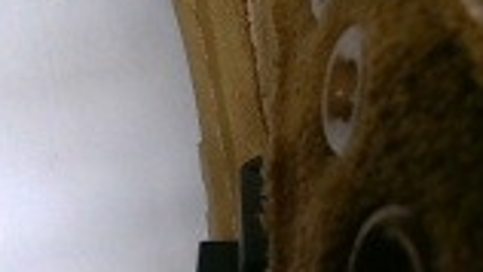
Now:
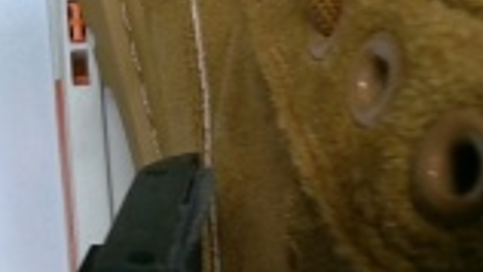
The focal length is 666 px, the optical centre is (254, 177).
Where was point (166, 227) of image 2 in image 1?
on the gripper
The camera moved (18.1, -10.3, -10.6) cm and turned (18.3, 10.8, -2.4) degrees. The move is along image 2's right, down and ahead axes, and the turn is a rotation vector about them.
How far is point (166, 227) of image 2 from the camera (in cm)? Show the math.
In image 1: it moves with the camera, so can't triangulate
Depth ~ 8.5 cm
